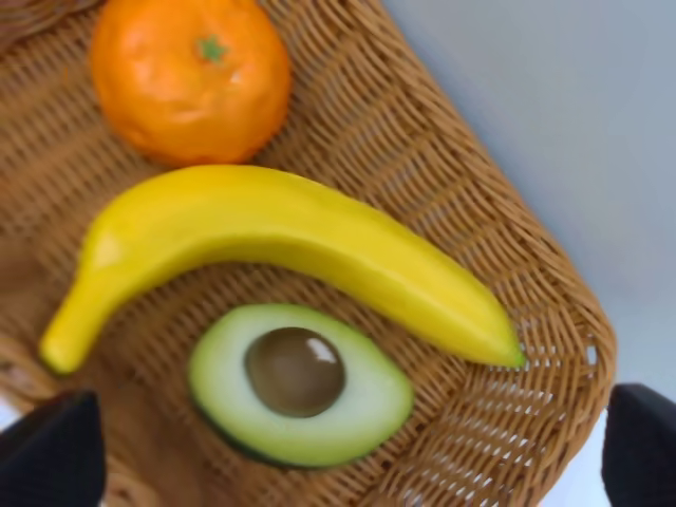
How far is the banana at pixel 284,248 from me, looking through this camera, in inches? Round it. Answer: 10 in
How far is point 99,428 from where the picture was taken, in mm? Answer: 114 mm
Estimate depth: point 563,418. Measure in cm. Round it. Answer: 28 cm
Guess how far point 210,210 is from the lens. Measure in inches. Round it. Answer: 9 in
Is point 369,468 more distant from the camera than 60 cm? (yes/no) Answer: No
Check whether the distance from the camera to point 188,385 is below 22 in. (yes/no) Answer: Yes
